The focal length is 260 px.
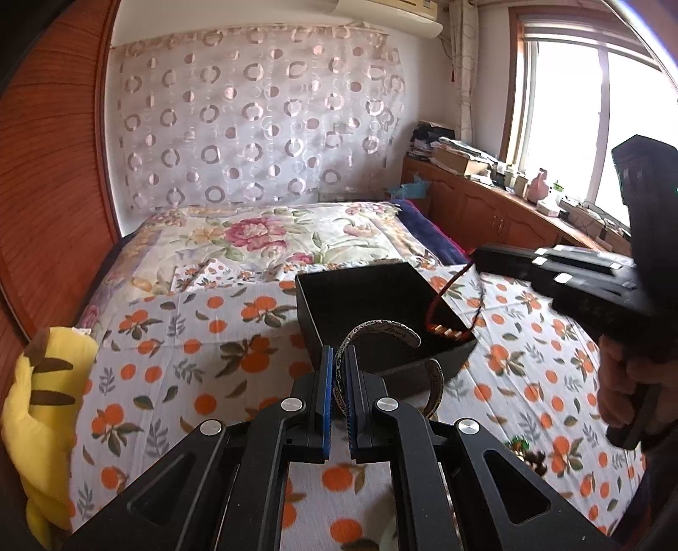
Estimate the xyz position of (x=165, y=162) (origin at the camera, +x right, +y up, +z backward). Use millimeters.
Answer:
(-1313, 955, -1480)

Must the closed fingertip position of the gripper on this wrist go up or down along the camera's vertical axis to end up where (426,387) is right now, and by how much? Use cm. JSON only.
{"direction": "down", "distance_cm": 5.3}

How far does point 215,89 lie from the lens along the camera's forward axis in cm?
129.8

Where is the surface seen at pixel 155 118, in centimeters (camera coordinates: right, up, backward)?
(-134.1, 124.3, -124.7)

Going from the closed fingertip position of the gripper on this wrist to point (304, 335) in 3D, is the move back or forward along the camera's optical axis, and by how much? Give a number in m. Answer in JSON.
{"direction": "forward", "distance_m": 0.115}

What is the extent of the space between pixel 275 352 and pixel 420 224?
117.2cm

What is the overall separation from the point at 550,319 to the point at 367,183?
200.9 centimetres

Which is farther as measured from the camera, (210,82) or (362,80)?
(362,80)

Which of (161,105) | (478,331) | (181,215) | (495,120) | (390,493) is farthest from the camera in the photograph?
(495,120)

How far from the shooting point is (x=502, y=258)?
0.453ft

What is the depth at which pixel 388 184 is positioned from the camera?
7.024 ft

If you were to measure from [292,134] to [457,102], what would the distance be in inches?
54.99

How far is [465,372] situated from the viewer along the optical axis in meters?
0.234

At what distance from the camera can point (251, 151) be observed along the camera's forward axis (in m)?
1.688

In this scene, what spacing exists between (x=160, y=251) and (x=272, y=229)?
1.610 ft

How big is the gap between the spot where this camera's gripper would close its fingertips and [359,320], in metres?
0.149

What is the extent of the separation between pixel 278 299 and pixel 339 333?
9.4 cm

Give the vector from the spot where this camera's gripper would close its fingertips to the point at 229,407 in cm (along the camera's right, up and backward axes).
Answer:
(-9.2, -6.5, -5.9)

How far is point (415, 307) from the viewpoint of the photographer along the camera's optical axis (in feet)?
0.900

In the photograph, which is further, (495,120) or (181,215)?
(495,120)

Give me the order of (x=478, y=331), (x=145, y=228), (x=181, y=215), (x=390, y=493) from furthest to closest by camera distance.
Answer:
(x=181, y=215) > (x=145, y=228) > (x=478, y=331) > (x=390, y=493)

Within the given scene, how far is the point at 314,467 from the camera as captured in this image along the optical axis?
0.518 feet

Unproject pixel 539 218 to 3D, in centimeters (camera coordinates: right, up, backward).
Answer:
(104.8, 36.1, -102.3)

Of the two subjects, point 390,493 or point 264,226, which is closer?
point 390,493

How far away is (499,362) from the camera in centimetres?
24.5

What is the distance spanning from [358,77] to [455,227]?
1383 millimetres

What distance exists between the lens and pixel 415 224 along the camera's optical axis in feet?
4.112
